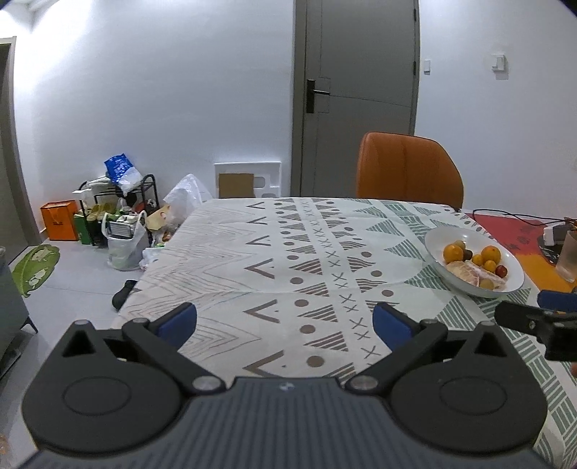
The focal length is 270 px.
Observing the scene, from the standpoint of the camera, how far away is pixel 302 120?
165.2 centimetres

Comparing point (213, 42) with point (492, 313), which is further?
point (213, 42)

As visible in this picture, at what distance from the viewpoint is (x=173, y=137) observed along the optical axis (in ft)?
5.392

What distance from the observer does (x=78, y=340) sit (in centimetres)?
6.7

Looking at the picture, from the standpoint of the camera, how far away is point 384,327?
0.123 m

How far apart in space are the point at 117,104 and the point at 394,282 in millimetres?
2043

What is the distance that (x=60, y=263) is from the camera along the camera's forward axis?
5.161 feet

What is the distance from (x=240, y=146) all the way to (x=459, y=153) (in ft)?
4.528

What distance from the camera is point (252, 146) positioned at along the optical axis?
1.724 m

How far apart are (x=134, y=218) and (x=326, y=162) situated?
1.341 m

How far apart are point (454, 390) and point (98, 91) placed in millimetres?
2262

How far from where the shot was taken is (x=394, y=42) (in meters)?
1.373

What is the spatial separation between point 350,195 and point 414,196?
992 millimetres

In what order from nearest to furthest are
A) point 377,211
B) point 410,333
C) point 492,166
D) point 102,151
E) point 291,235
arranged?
point 410,333 → point 291,235 → point 377,211 → point 492,166 → point 102,151

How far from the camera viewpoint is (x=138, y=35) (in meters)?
1.227

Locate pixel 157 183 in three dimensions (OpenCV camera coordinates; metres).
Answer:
(-0.947, -0.426, 1.790)

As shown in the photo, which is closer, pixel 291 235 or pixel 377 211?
pixel 291 235

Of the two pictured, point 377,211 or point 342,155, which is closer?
point 377,211

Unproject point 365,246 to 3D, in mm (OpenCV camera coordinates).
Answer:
(138, 9, 456)

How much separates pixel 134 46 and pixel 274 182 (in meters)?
1.465

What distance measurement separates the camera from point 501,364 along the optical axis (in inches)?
2.11

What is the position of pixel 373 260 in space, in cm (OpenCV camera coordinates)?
(14.2, 3.2, 42.4)

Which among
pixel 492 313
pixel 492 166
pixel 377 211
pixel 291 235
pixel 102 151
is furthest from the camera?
pixel 102 151
